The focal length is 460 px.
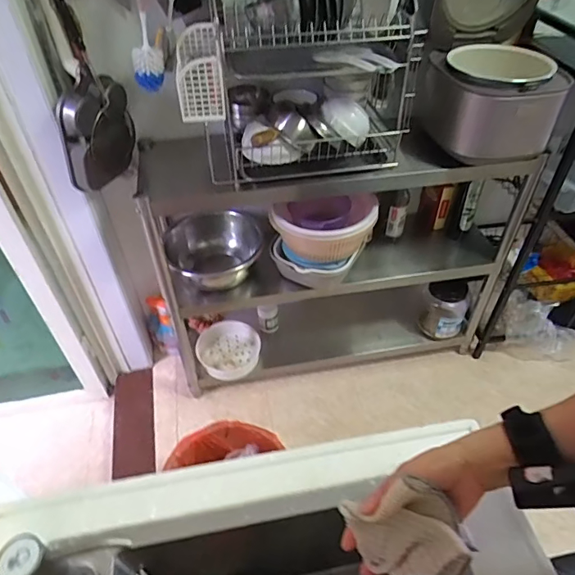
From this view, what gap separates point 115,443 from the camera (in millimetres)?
1483

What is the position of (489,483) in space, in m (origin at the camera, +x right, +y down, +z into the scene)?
(0.193, 0.187, 0.442)

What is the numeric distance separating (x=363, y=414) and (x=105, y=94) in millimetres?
1236

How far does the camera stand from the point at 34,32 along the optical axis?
975mm

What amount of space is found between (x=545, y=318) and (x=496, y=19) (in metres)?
1.058

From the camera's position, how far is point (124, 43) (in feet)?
3.559

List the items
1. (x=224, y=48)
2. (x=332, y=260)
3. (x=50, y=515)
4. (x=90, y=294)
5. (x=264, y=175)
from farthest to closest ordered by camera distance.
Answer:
1. (x=90, y=294)
2. (x=332, y=260)
3. (x=264, y=175)
4. (x=224, y=48)
5. (x=50, y=515)

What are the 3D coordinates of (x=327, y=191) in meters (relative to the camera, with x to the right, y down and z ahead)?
(0.097, -0.234, 1.127)

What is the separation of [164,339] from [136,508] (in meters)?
1.222

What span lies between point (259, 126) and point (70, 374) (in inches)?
47.77

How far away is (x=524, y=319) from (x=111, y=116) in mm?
1553

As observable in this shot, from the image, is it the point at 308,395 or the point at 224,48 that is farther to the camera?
the point at 308,395

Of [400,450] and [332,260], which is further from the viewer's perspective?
[332,260]

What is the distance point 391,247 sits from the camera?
1524 mm

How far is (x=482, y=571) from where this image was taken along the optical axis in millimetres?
505

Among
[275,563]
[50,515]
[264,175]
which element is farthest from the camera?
[264,175]

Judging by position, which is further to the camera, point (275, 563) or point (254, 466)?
point (275, 563)

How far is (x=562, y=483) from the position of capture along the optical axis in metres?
0.391

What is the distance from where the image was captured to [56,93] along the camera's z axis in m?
1.043

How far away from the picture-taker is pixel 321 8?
88.6 centimetres

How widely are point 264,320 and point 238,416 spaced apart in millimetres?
344

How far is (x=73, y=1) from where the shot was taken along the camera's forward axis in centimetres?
103.2

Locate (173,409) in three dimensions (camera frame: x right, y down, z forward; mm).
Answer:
(-389, 414, 1576)
